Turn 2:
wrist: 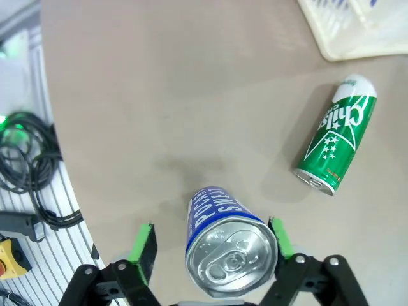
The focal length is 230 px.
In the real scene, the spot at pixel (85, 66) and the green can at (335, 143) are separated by 28 centimetres, point to point.
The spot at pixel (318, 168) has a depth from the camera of 20 centimetres.
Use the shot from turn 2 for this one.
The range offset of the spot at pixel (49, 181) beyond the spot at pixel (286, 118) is 10 centimetres.
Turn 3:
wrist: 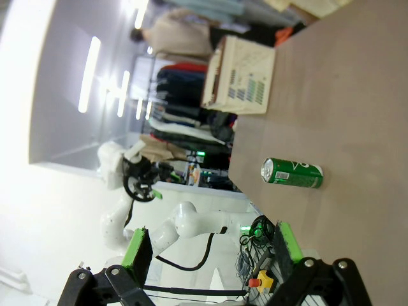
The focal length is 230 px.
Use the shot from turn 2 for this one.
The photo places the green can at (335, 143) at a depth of 20 centimetres.
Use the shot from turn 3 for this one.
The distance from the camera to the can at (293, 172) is 44 centimetres.
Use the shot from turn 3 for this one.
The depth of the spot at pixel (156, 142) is 207 centimetres.
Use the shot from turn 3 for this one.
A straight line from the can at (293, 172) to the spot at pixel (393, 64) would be 28 centimetres long.
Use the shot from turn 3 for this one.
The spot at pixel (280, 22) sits 182 centimetres from the camera.
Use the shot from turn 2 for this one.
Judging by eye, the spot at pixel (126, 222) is 23 centimetres from the camera.
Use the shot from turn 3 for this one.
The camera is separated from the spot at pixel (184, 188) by 188 centimetres.
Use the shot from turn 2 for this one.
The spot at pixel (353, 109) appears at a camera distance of 20 centimetres.
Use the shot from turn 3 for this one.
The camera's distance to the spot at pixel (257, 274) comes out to 79 centimetres.
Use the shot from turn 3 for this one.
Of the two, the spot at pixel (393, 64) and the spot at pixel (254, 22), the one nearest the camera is the spot at pixel (393, 64).
